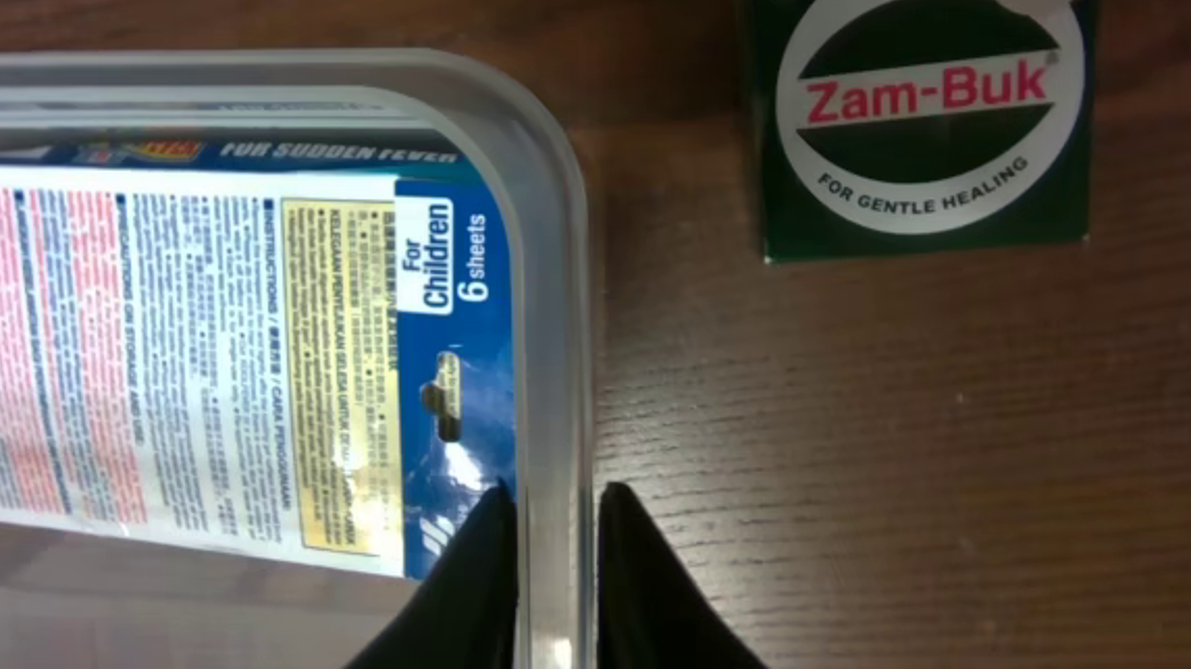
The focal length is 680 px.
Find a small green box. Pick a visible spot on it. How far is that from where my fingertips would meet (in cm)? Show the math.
Where the fingertips would meet: pixel (555, 539), depth ≈ 9.5 cm
Small green box: pixel (921, 88), depth ≈ 13.1 cm
Ahead = object depth - fingertip depth = 13.1 - 9.5 = 3.6 cm
Right of the fingertips ≈ 7.2 cm
Down from the fingertips ≈ -7.5 cm
Total distance = sqrt(ahead^2 + right^2 + down^2) = sqrt(3.6^2 + 7.2^2 + (-7.5)^2) = 11.0 cm
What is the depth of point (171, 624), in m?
0.206
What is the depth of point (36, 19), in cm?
18.8
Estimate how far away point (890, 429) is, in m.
0.171
